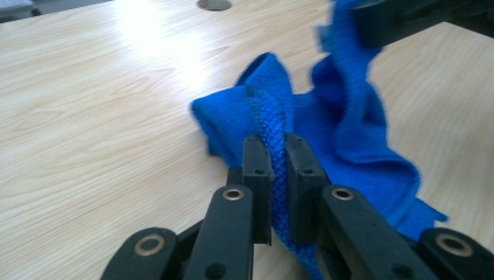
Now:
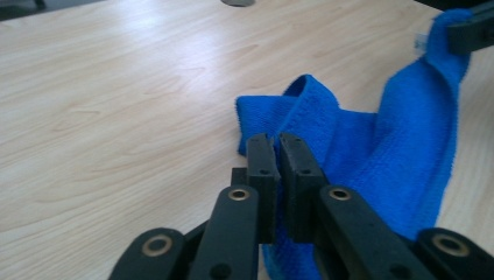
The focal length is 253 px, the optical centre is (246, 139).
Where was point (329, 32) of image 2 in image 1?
[301, 33]
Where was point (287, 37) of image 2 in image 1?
[259, 39]
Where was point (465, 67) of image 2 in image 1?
moved
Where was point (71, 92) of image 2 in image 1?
[38, 94]
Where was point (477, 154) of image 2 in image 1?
[435, 148]
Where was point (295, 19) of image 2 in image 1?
[269, 21]
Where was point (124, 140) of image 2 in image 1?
[84, 138]
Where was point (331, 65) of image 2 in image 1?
[300, 65]
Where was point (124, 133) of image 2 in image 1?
[85, 132]
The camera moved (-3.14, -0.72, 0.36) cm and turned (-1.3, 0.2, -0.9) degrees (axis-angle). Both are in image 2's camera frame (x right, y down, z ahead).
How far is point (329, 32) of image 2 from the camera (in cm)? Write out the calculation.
In image 1: (301, 33)
Lens distortion: small
With the camera's turn undone = (301, 33) rotated by (1.3, -0.2, 0.9) degrees = (302, 27)
Disparity in x = 302 − 329 = -27 px
Pixels from centre = 302 − 246 = 56 px
Depth = (focal length × move right − pixels from centre × move ahead) ÷ disparity = (253 × (-3.14) − 56 × 0.36) ÷ (-27) = (-794.42 − 20.16) ÷ (-27) = -814.58 ÷ (-27) = 30.2 cm
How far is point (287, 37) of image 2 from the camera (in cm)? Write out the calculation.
In image 1: (259, 39)
Lens distortion: small
With the camera's turn undone = (259, 39) rotated by (1.3, -0.2, 0.9) degrees = (260, 33)
Disparity in x = 260 − 287 = -27 px
Pixels from centre = 260 − 246 = 14 px
Depth = (focal length × move right − pixels from centre × move ahead) ÷ disparity = (253 × (-3.14) − 14 × 0.36) ÷ (-27) = (-794.42 − 5.04) ÷ (-27) = -799.46 ÷ (-27) = 29.6 cm
